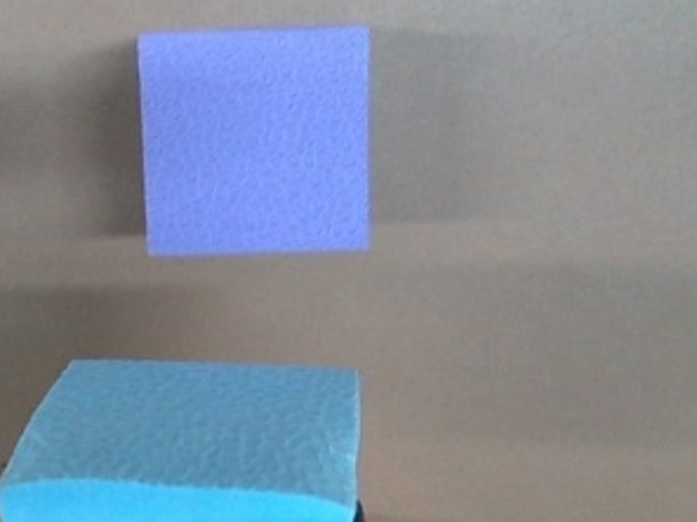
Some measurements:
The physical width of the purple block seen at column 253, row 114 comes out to 2.2 in.
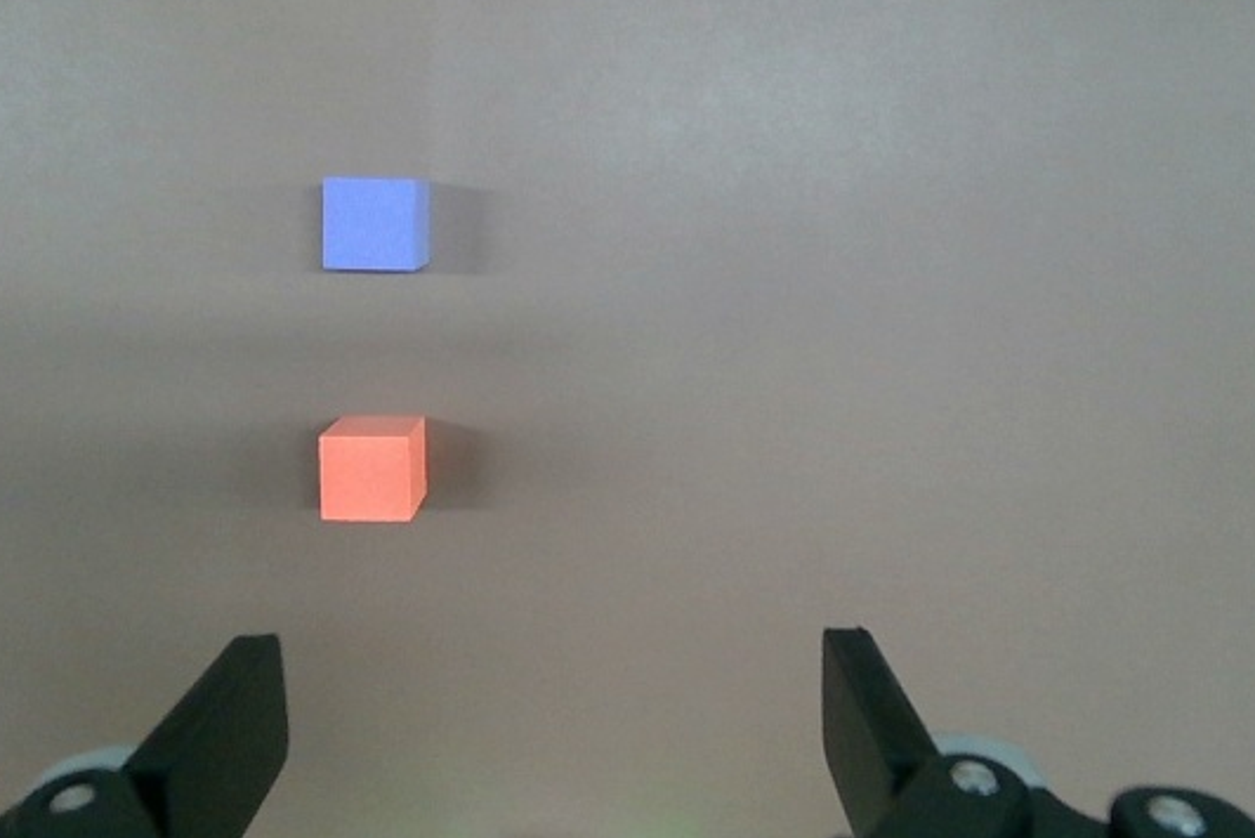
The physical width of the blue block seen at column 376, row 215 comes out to 2.6 in.
